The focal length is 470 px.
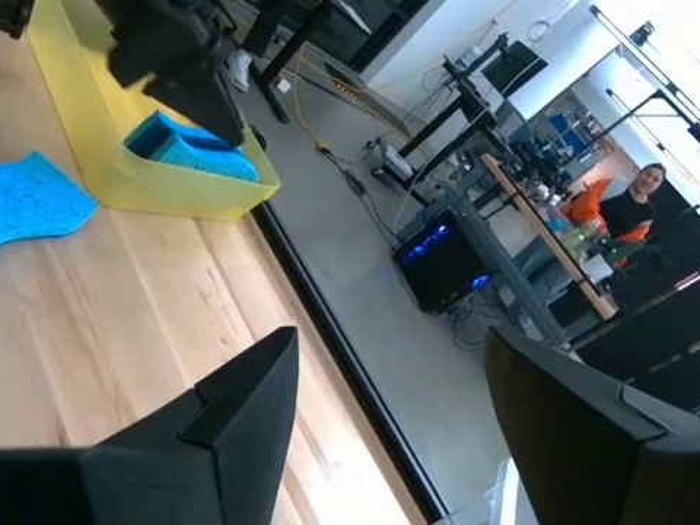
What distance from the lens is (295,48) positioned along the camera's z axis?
3092 millimetres

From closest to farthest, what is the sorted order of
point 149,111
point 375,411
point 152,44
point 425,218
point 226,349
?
point 152,44 < point 226,349 < point 375,411 < point 149,111 < point 425,218

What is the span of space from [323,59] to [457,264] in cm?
299.9

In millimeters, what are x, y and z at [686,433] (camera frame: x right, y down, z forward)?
(43, 22, 59)

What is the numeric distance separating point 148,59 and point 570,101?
5025 millimetres

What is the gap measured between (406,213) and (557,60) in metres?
2.508

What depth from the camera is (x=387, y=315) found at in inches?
102.25

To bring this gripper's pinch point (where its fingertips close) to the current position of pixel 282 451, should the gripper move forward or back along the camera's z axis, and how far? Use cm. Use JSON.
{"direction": "back", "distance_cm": 1.9}

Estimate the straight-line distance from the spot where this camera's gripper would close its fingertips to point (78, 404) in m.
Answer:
0.265

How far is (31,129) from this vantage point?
1.312 ft

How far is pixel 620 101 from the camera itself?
4320 millimetres

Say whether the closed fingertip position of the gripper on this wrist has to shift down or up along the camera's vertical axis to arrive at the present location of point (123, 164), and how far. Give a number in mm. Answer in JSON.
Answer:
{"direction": "up", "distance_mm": 97}

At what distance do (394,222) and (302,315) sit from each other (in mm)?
3007

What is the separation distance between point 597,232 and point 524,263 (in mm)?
464

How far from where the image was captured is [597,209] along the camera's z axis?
2899 mm

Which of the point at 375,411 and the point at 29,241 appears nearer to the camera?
the point at 29,241

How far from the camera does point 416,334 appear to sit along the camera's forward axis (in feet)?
8.840

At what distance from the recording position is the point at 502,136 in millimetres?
3457

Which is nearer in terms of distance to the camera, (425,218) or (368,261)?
(368,261)

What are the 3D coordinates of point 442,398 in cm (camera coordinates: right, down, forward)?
(48.7, 71.5, 247.1)

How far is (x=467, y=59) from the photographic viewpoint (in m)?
3.464

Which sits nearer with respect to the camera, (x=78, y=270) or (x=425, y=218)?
(x=78, y=270)

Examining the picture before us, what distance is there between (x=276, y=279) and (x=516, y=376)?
1.471ft

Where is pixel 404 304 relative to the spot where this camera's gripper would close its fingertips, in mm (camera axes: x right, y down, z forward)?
(317, 229, 2713)

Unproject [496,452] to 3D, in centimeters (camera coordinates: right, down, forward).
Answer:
(78.9, 102.2, 251.9)

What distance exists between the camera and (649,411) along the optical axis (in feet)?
0.214

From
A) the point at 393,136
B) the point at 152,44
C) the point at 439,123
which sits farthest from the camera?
the point at 393,136
